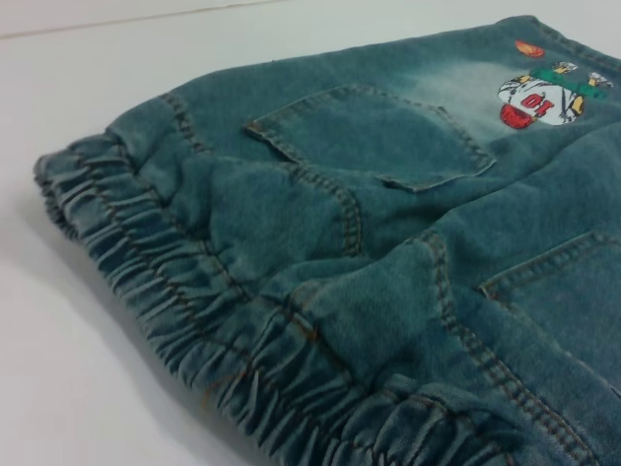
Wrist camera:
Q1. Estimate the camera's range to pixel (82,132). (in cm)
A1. roughly 32.7 centimeters

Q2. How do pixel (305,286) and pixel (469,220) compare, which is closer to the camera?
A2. pixel (305,286)

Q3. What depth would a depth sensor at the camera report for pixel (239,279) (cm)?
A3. roughly 27.1 centimeters

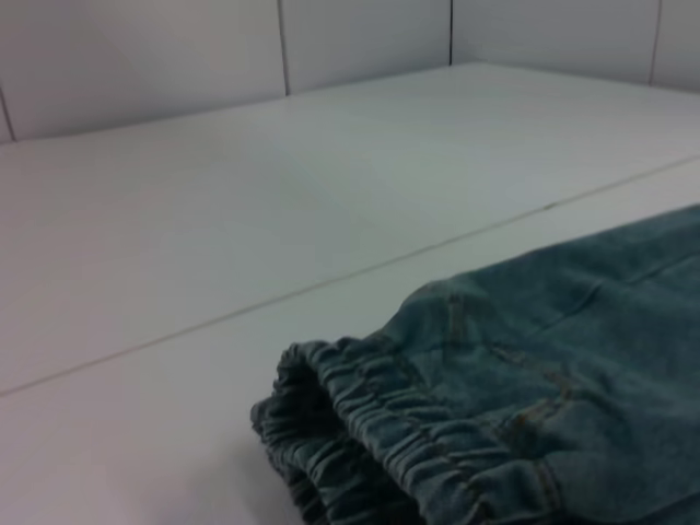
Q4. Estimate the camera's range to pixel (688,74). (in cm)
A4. roughly 94.2 centimeters

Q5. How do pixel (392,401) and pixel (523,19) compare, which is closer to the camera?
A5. pixel (392,401)

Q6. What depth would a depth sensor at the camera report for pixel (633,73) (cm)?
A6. roughly 100.1 centimeters

